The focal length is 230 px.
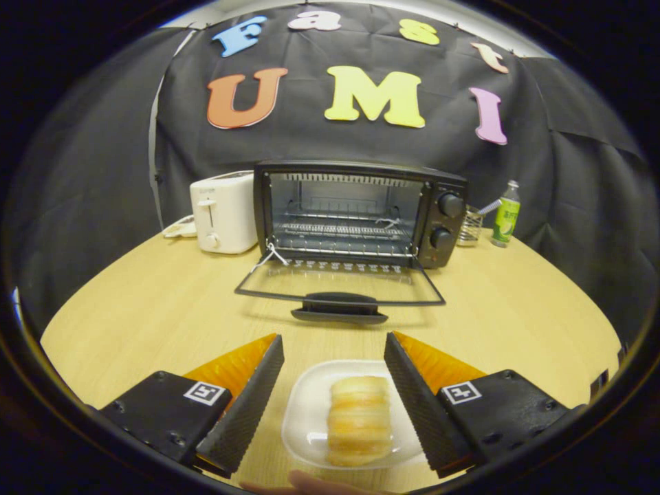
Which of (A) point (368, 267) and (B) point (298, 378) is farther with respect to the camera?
(A) point (368, 267)

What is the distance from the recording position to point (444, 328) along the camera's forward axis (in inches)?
9.64

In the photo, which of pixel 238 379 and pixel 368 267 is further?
pixel 368 267

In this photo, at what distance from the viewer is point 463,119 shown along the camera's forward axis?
59.4cm

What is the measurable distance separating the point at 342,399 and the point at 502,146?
3.326 feet

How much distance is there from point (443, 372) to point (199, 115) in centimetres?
102.0

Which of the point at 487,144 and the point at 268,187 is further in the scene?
the point at 487,144

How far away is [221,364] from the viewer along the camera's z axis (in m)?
0.095

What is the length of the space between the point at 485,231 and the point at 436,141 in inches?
15.15

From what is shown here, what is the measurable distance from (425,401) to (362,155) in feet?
2.426

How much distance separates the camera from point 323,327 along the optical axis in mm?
253

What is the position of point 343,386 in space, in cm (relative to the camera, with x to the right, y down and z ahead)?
(1.1, 13.4, 15.7)

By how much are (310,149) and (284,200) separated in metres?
0.380

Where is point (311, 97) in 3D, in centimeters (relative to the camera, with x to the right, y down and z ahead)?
(-6.7, -59.7, 61.5)

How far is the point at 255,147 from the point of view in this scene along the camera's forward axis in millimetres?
671

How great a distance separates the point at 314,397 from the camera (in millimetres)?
154

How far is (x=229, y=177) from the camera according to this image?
0.425 meters

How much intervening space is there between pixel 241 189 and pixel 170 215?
0.662 m

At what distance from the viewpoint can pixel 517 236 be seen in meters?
0.734

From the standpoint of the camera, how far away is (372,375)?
0.596 feet

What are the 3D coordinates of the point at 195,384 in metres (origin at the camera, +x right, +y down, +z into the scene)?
(-0.057, 0.064, 0.064)

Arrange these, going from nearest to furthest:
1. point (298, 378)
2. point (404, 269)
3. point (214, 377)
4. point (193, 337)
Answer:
point (214, 377) → point (298, 378) → point (193, 337) → point (404, 269)

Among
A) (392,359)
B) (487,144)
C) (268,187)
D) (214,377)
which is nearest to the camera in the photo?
(214,377)
